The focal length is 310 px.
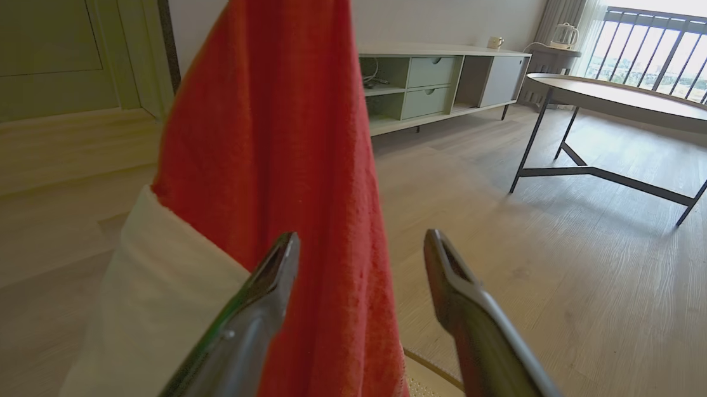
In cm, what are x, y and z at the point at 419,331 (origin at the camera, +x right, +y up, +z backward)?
(15.5, -31.3, -74.2)

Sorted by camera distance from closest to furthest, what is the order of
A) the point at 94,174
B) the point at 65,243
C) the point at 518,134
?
the point at 65,243
the point at 94,174
the point at 518,134

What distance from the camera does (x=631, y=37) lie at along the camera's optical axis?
2739 mm

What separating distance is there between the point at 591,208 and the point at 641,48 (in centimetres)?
260.3

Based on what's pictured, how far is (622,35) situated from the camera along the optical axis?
2772 mm

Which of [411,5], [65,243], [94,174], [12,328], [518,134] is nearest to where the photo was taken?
[12,328]

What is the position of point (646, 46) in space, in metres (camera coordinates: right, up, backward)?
(2.708, 1.404, -2.706)

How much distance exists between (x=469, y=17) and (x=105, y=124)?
2437 mm

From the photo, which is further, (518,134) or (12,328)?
(518,134)

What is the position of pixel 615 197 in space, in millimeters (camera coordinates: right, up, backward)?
(1244, 4, -1444)

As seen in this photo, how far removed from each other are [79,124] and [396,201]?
6.099 ft

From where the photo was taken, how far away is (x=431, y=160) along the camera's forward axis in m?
1.663

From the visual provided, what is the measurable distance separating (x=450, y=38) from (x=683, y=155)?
1865mm

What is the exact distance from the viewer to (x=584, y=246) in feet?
3.568

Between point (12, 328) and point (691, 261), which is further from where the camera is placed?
point (691, 261)

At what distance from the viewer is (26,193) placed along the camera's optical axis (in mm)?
1141

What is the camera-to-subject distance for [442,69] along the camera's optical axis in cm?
167.6

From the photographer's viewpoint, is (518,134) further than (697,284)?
Yes

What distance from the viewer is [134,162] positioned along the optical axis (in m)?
1.398

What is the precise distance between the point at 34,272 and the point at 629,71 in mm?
4292

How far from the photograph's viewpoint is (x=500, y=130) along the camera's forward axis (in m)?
2.271

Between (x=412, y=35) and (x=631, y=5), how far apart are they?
245.2 centimetres

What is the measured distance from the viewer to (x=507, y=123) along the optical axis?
8.041 feet
